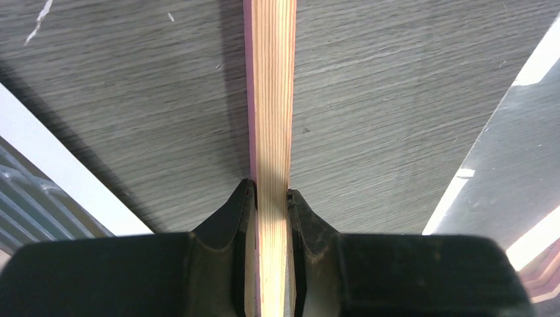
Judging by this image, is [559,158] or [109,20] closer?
[109,20]

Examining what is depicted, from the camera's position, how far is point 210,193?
153mm

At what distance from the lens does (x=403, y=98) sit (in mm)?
155

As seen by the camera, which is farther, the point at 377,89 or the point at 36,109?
the point at 377,89

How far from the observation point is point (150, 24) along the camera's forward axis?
0.107 metres

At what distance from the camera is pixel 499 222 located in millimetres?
249

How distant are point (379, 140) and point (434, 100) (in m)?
0.038

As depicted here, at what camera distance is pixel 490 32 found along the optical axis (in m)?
0.147

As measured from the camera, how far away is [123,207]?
0.139 meters

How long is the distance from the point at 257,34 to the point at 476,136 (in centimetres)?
16.2

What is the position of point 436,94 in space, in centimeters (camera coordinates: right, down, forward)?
(8.8, -3.7, 15.9)

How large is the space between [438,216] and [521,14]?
5.53 inches

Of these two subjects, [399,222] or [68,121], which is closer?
[68,121]

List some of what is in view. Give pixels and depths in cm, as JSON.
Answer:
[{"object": "pale wooden rail", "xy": [272, 99], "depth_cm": 11.4}]

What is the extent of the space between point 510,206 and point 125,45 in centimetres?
29.8

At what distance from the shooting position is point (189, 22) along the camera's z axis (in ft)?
0.361

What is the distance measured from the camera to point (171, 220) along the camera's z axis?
156 mm

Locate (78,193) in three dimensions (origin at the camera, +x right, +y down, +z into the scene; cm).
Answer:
(-9.3, 1.6, 13.0)
